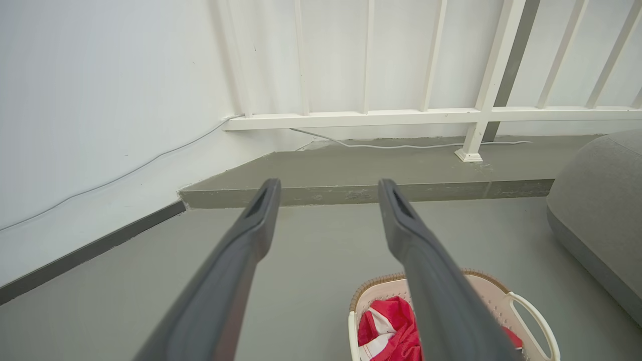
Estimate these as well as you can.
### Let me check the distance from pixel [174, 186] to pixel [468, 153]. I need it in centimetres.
101.3 cm

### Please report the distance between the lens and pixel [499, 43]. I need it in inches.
27.1 in

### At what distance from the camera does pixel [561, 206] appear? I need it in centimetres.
57.0 cm

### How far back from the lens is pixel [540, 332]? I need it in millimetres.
464 mm

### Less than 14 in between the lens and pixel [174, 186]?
no

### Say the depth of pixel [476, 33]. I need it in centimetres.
87.1 cm

